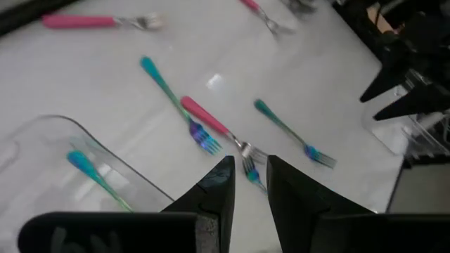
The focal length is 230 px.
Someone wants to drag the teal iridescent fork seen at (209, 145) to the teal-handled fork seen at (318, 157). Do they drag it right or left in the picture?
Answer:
right
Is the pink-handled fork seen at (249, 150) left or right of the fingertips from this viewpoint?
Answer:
right
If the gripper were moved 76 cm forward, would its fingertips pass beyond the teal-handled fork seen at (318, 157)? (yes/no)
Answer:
yes
